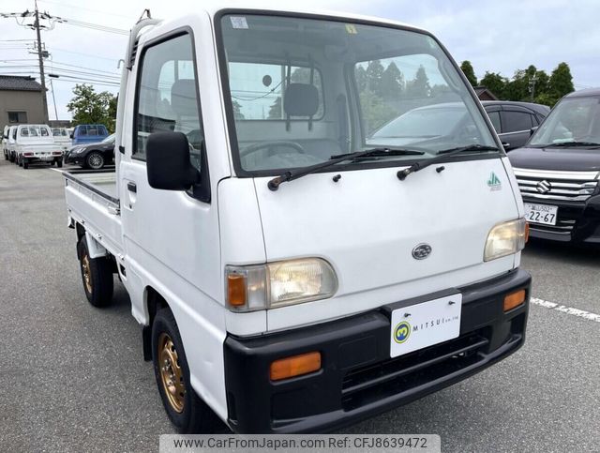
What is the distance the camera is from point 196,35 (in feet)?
6.52

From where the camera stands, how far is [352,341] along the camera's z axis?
181 centimetres

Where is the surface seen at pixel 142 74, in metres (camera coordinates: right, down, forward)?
(-0.82, -0.79, 2.57)

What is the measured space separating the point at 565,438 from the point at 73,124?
1484 inches

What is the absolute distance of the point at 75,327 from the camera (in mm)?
3771

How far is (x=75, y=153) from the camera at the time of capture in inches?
687

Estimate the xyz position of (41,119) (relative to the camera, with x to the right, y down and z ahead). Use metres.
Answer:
(-24.09, -9.97, 46.16)

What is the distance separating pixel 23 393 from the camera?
284 cm

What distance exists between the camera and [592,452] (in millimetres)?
2215

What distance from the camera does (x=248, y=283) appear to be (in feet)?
5.56

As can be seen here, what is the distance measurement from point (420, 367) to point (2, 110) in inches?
2009

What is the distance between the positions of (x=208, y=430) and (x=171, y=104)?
153 centimetres

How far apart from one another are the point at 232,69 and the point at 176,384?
1.48m

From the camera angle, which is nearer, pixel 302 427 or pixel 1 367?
pixel 302 427

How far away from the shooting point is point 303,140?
2.08m

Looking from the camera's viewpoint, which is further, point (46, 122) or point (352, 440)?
point (46, 122)

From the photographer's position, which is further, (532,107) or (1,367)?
(532,107)

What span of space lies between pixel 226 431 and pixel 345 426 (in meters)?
0.75

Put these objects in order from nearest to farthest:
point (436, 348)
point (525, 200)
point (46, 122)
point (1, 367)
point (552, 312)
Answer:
point (436, 348) < point (1, 367) < point (552, 312) < point (525, 200) < point (46, 122)

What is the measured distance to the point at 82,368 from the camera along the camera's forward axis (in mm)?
3129

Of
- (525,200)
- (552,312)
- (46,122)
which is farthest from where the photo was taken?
(46,122)

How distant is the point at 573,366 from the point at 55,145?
20.8 m

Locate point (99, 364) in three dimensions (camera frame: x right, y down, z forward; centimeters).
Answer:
(-128, 88, 317)
